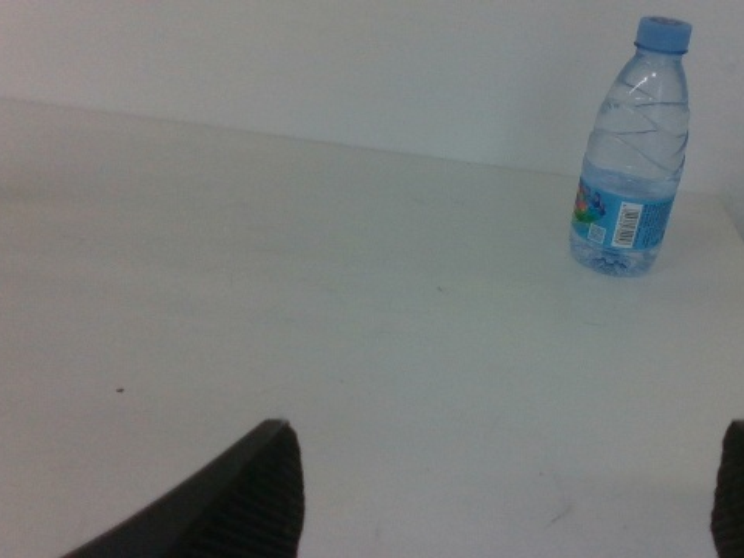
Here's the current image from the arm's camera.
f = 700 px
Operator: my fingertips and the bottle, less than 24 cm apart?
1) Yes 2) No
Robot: 2)
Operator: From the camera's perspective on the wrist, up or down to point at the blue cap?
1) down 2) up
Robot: 2)
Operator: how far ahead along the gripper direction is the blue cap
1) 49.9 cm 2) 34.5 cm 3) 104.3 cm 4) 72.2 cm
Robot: 2)
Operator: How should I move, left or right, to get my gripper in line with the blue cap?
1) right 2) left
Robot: 1)
